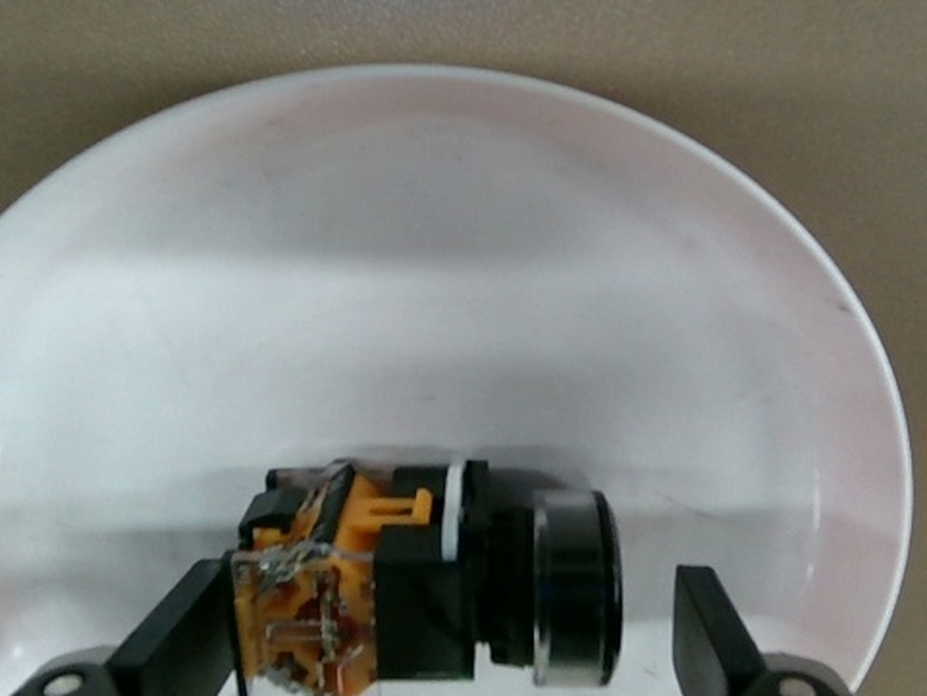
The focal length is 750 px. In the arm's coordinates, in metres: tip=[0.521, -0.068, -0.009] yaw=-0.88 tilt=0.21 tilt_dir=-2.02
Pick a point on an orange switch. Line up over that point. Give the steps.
Orange switch: at (421, 588)
Going straight down, the gripper lands at: (462, 583)
Error right in the image ≈ -0.007 m
Error up in the image ≈ 0.025 m
Image right, in the arm's axes = (cos(yaw), sin(yaw)) = (cos(-0.88), sin(-0.88)) = (0.637, -0.771)
Image up, in the arm's axes = (-sin(yaw), cos(yaw)) = (0.771, 0.637)
Move = error right * image right + error up * image up = -0.007 * (0.637, -0.771) + 0.025 * (0.771, 0.637) = (0.015, 0.021) m
New position = tip + move = (0.521, -0.068) + (0.015, 0.021) = (0.536, -0.047) m
Distance to move = sqrt(0.015^2 + 0.021^2) = 0.026 m
Lined up before the move (within 0.02 m)? 0.026 >= 0.02, so no
